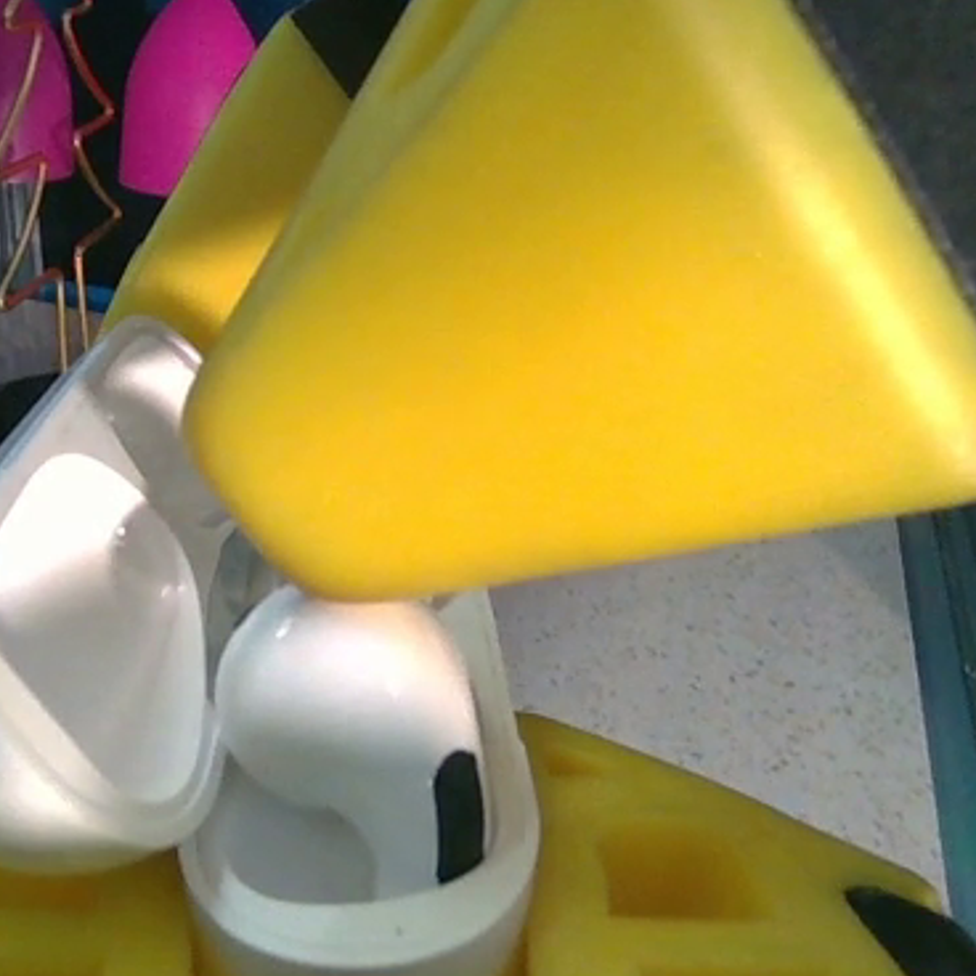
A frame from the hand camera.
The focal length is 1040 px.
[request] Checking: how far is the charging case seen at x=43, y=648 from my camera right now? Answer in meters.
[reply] 0.054
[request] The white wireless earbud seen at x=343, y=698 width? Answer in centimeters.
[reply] 1.4
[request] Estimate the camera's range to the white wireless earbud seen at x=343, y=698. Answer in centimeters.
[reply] 5.8
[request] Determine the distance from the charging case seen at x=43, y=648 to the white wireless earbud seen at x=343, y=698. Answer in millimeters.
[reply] 17
